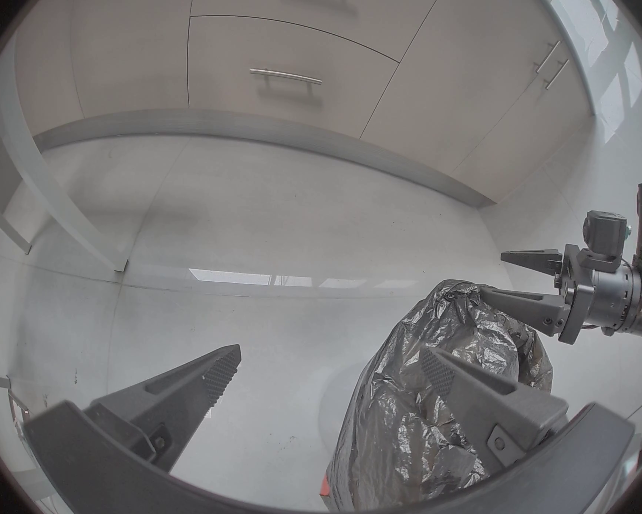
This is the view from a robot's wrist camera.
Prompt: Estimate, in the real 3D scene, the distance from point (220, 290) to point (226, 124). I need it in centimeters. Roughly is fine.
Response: My estimate is 45 cm.

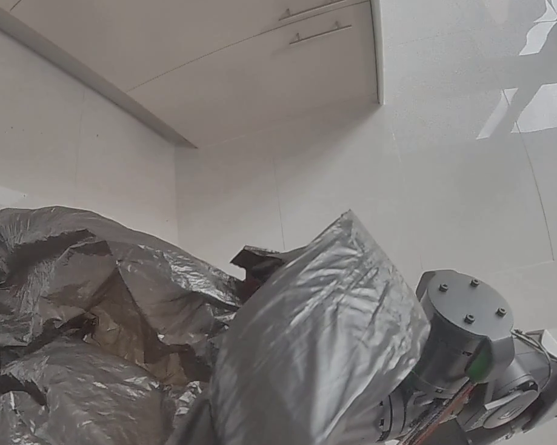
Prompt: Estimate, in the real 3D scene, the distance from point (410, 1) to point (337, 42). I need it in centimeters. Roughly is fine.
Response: My estimate is 61 cm.

